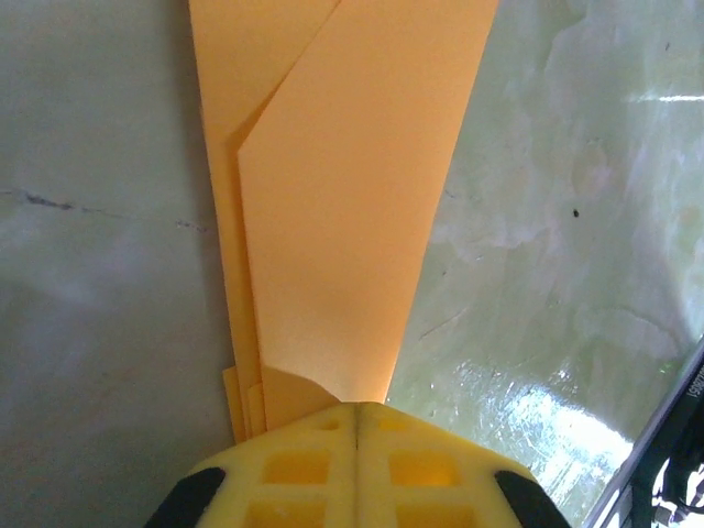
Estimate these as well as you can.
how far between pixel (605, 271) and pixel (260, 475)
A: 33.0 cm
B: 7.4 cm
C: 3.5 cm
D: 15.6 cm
D
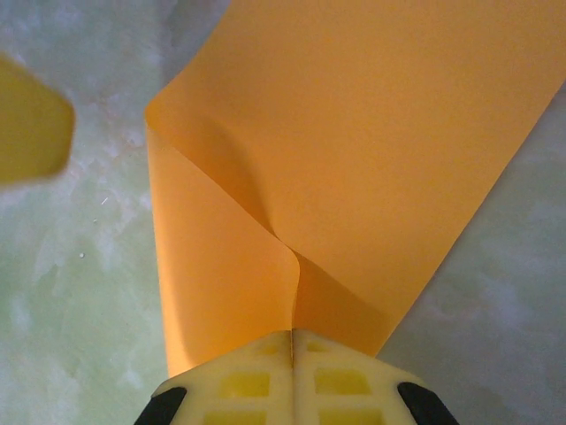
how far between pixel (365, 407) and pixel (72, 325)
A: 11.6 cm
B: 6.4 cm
A
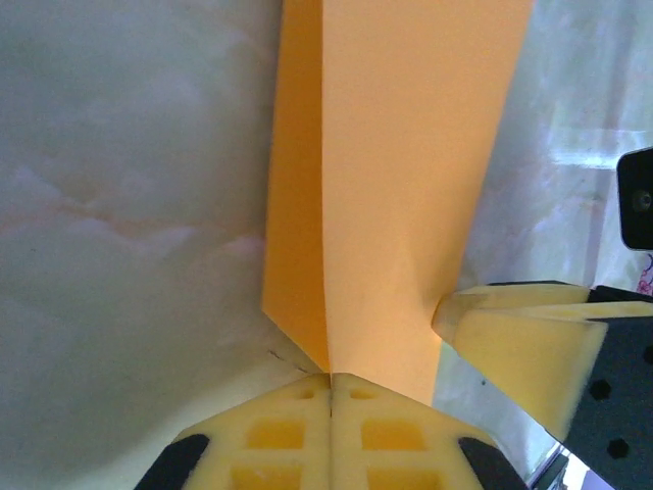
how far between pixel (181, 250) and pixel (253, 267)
1.9 cm
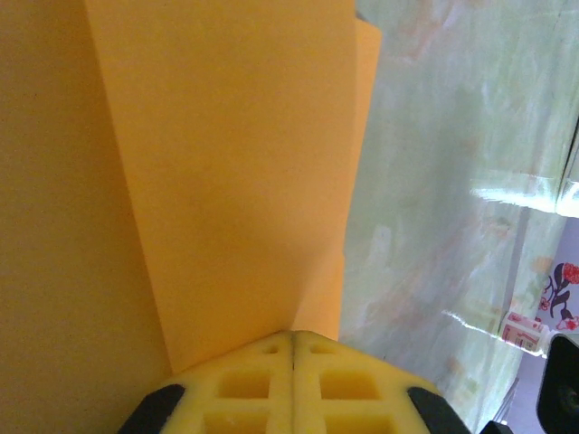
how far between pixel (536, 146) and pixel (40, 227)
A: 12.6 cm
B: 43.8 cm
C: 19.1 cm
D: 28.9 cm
D
